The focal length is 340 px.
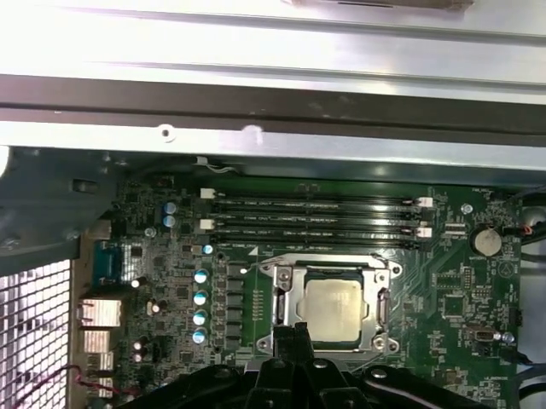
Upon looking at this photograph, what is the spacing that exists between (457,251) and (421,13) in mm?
191

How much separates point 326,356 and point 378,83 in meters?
0.212

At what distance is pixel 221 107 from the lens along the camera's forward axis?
0.292 feet

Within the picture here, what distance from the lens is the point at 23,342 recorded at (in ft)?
0.522

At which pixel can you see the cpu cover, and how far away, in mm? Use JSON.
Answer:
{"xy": [287, 289], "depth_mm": 237}

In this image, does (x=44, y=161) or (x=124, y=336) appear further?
(x=124, y=336)

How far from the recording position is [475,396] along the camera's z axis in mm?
248

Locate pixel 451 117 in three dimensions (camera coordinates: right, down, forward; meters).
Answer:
(0.049, -0.025, 0.092)

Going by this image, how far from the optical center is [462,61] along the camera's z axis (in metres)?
0.273

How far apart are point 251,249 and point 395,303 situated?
0.112 metres

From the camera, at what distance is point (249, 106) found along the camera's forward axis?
89mm

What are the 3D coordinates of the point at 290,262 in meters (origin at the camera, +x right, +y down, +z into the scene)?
(0.013, 0.038, 0.238)

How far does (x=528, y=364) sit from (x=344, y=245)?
0.488 ft

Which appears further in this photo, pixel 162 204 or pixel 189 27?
pixel 189 27

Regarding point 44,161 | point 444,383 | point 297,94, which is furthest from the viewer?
point 444,383

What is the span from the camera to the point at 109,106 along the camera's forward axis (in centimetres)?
8.8

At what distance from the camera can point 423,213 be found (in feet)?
0.748

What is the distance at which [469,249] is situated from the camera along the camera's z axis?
0.247 m
